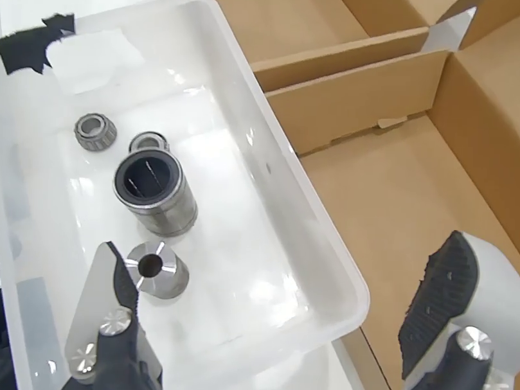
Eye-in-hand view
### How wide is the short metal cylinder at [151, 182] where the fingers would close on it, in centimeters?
4.8 cm

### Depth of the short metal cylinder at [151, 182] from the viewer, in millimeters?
248 mm

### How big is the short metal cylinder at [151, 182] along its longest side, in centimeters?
7.7 cm

